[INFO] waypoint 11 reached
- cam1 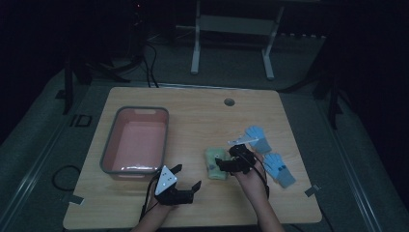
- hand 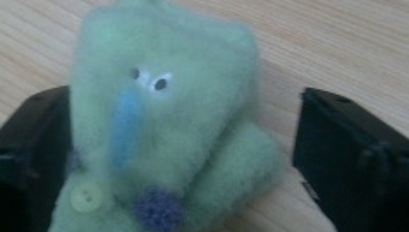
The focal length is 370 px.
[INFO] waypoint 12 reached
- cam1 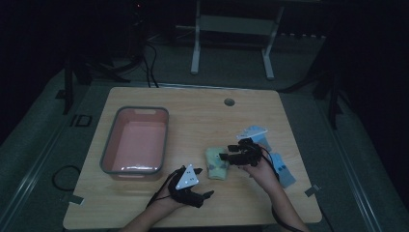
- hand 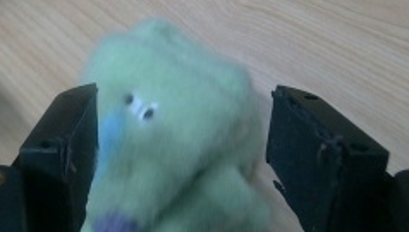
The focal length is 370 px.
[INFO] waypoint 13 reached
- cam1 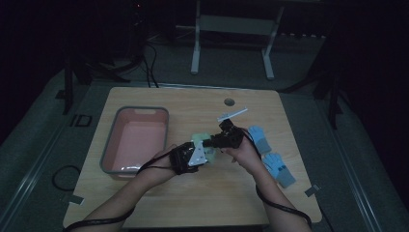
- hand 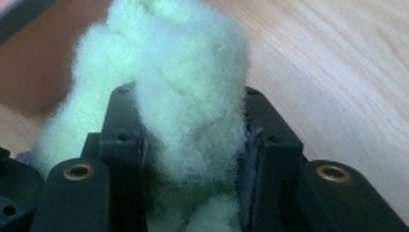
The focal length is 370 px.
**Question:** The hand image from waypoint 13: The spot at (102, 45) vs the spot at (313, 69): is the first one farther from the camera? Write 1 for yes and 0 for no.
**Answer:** 0

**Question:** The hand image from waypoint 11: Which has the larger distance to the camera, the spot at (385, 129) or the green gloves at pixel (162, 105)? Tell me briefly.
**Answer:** The green gloves at pixel (162, 105) is farther.

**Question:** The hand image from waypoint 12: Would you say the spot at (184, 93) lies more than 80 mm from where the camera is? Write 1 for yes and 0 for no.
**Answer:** 1

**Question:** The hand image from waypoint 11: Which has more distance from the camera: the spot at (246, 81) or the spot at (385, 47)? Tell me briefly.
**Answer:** The spot at (385, 47), I'd say.

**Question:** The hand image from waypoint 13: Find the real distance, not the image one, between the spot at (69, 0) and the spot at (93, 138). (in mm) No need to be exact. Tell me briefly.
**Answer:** I get 151 mm.

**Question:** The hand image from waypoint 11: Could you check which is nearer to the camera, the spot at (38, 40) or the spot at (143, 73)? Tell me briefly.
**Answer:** The spot at (143, 73) is closest.

